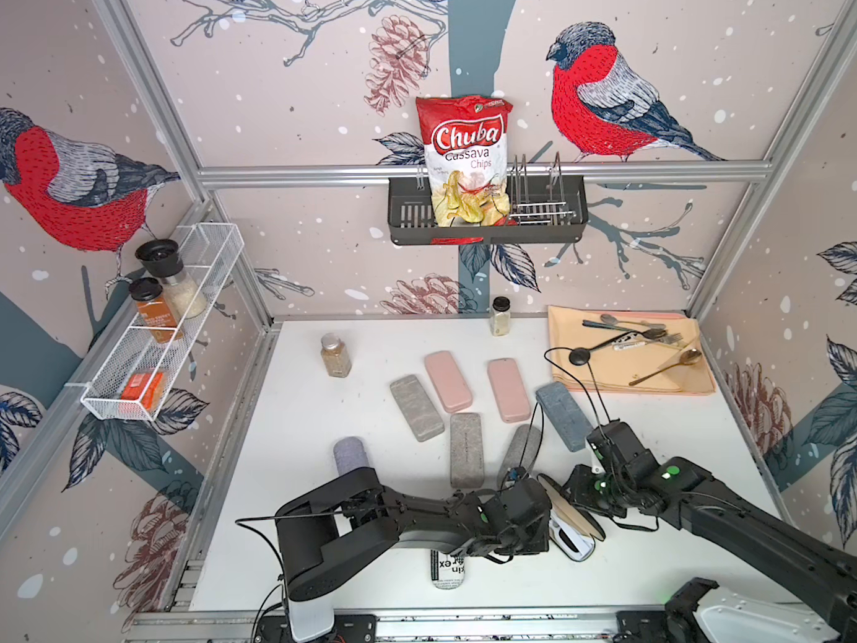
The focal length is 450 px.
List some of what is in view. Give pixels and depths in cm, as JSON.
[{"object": "small jar at back", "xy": [502, 320], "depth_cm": 114.8}, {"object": "iridescent cutlery piece", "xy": [585, 321], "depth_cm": 121.6}, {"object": "silver spoon", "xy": [608, 317], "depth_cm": 121.4}, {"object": "white patterned cutlery handle", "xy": [629, 341], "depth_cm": 116.4}, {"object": "black ladle spoon", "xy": [579, 355], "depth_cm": 113.4}, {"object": "gold spoon", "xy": [691, 355], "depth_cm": 111.5}]
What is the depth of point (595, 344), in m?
1.153
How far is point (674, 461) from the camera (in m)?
0.613
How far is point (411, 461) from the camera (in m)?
0.965
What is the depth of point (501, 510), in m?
0.683
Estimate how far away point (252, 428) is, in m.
1.018
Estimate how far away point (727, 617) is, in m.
0.594
